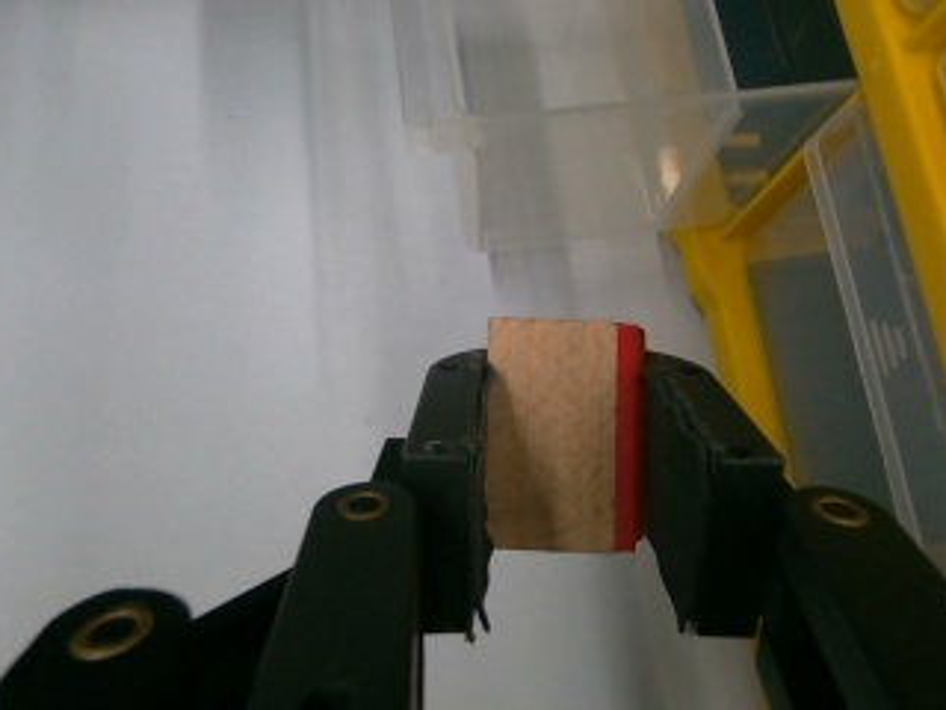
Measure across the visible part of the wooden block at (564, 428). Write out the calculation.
Real span ≈ 2.9 cm
Opposite edges: (562, 548), (566, 320)
Apparent span = √((566 − 562)² + (548 − 320)²) = 228 px
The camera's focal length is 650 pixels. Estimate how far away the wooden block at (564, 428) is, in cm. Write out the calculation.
Depth = focal length × real span / apparent span = 650 × 2.9 / 228 = 8.3 cm
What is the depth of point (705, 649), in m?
0.218
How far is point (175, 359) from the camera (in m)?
0.229
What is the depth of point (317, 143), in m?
0.254
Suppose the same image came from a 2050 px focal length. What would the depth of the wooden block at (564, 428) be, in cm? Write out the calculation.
Depth = focal length × real span / apparent span = 2050 × 2.9 / 228 = 26.1 cm
